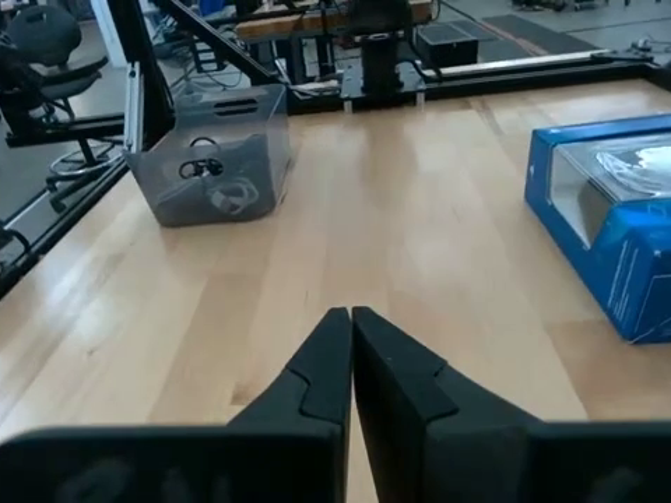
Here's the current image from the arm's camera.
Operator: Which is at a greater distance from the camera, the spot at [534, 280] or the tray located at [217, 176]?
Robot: the tray located at [217, 176]
